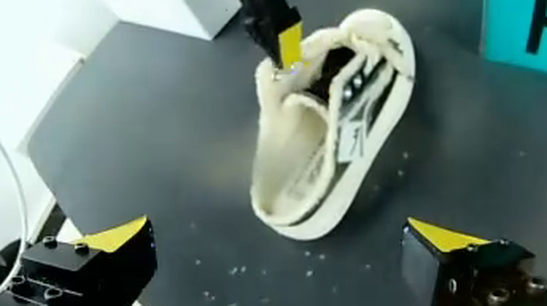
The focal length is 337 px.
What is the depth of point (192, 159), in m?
0.401
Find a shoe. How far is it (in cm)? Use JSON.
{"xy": [327, 122], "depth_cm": 28.1}
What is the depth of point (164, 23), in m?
0.586
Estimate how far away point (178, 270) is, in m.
0.318
